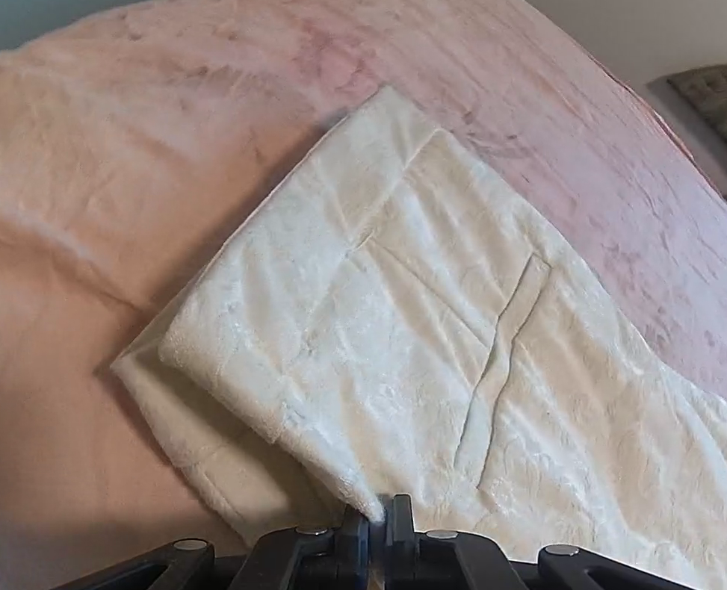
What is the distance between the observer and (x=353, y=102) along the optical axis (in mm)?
296

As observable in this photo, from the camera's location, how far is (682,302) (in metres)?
0.418

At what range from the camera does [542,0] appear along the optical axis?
1350 millimetres

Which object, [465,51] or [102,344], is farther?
[465,51]

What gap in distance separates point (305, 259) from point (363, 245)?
0.033 m

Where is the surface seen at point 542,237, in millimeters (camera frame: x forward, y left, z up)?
(276, -90, 31)

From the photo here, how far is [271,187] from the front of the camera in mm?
226

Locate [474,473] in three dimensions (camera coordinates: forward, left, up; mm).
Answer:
(187, -39, -62)

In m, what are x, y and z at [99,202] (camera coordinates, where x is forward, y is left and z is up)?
(0.180, 0.091, 0.035)

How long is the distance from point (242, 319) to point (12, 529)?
0.294 ft

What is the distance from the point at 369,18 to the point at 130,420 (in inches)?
12.92

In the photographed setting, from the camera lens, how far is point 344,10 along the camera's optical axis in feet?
1.165

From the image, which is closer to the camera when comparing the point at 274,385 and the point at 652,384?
the point at 274,385

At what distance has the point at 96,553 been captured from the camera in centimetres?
12.8

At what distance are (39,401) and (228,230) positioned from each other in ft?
0.302

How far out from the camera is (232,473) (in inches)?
5.82

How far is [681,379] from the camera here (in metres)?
0.303

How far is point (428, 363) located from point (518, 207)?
0.116m

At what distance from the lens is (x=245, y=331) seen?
157 mm

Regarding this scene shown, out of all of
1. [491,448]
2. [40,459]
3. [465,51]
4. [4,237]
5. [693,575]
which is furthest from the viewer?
[465,51]

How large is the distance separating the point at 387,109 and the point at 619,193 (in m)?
0.283

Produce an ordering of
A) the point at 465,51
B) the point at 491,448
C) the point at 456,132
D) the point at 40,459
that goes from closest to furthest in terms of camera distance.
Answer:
1. the point at 40,459
2. the point at 491,448
3. the point at 456,132
4. the point at 465,51

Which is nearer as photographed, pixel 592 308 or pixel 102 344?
pixel 102 344
